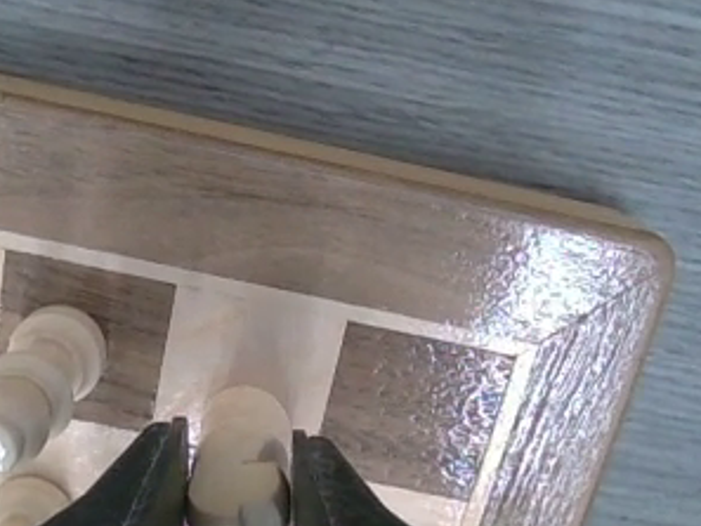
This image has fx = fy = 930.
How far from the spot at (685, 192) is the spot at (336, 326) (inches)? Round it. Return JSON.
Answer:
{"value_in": 3}
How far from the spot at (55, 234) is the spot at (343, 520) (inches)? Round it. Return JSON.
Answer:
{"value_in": 3}
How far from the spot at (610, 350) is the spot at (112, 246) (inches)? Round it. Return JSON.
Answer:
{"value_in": 3}
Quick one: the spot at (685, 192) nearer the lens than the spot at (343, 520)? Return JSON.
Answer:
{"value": false}
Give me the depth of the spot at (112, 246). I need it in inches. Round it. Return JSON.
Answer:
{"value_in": 6}
